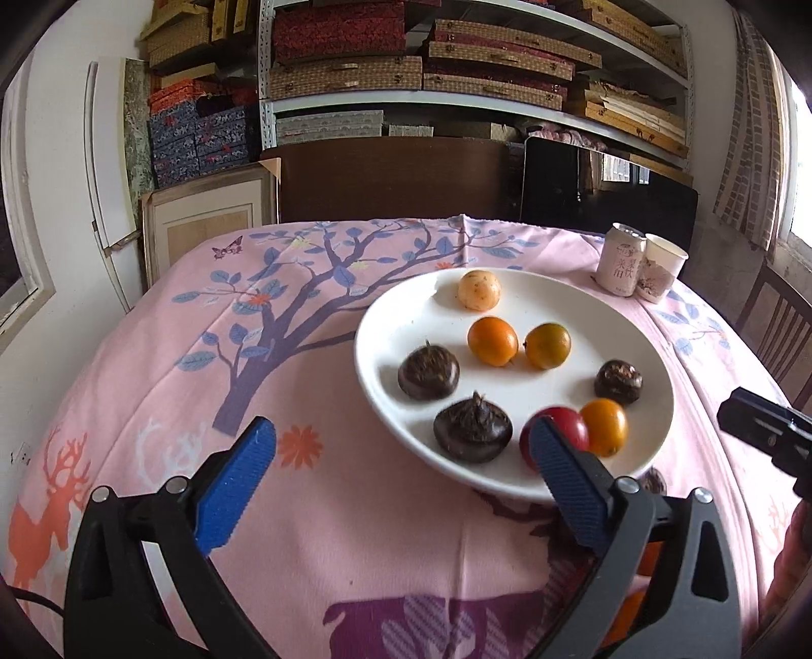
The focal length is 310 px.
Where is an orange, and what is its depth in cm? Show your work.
Position in the image: (492, 339)
Edge pixels: (474, 322), (511, 359)
Size in pixels = √((511 - 474)² + (359 - 322)²) = 52 px
True size ≈ 3.9 cm
Distance = focal length × true size / size in pixels = 310 × 3.9 / 52 = 23.2 cm
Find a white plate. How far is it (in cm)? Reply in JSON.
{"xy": [421, 309], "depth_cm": 29.1}
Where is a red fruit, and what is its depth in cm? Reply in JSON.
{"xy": [568, 419], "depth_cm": 14.6}
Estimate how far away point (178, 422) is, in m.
0.19
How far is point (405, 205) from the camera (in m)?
1.04
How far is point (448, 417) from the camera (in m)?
0.17
